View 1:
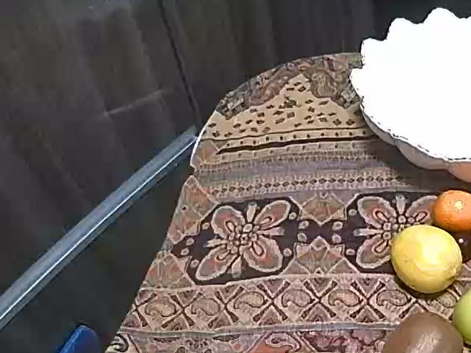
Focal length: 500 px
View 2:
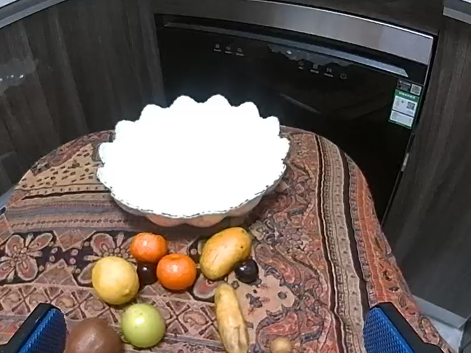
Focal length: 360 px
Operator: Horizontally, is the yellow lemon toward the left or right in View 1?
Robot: right
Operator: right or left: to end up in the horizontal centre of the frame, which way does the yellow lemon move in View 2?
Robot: right
